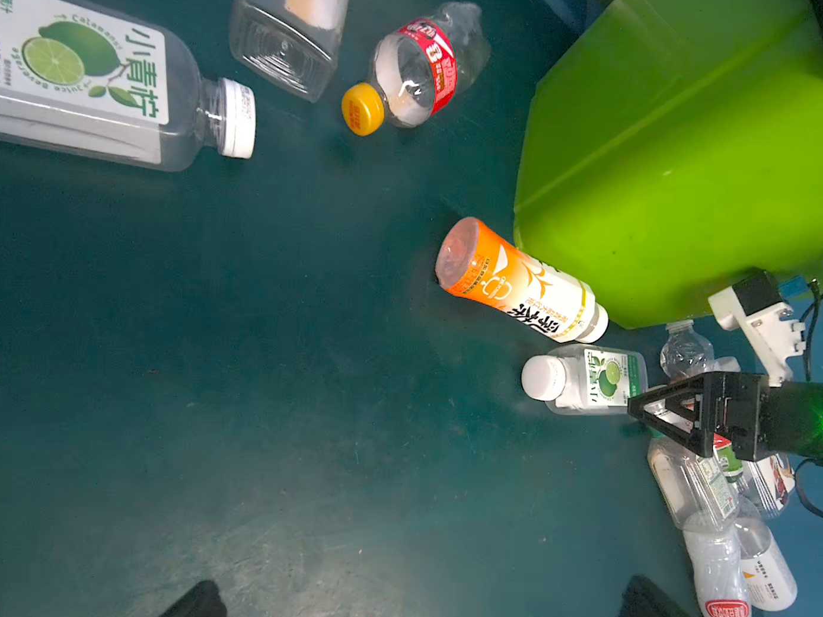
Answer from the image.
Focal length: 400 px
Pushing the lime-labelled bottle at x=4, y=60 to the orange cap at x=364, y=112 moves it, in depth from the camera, farther
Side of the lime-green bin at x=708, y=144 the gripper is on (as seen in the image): left
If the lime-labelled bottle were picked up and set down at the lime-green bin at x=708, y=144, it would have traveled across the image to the right.
